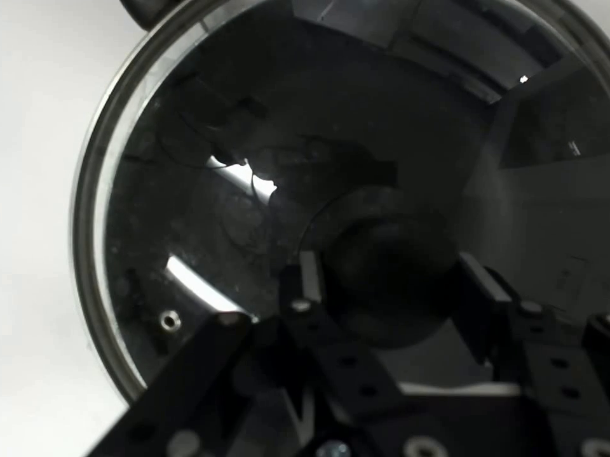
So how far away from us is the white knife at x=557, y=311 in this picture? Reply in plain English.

I don't see the white knife anywhere in the frame.

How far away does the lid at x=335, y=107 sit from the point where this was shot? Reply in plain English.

The depth is 8.1 inches.

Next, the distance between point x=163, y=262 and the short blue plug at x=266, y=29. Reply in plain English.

There isn't a short blue plug in this view.

